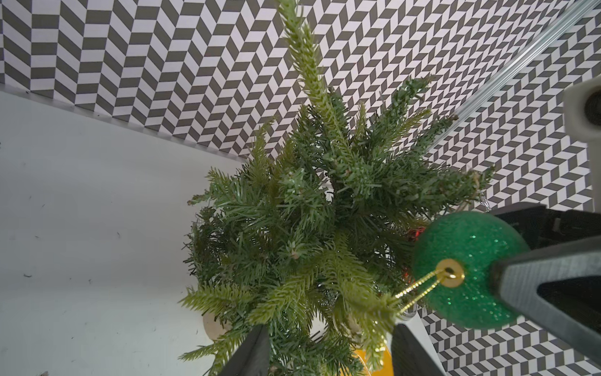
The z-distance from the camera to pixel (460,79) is 0.64 meters.
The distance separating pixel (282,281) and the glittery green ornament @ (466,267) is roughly 0.12 meters.
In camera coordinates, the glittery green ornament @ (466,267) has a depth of 0.11 meters.
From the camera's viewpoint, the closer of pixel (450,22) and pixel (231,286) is pixel (231,286).
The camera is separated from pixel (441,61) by 0.58 meters.
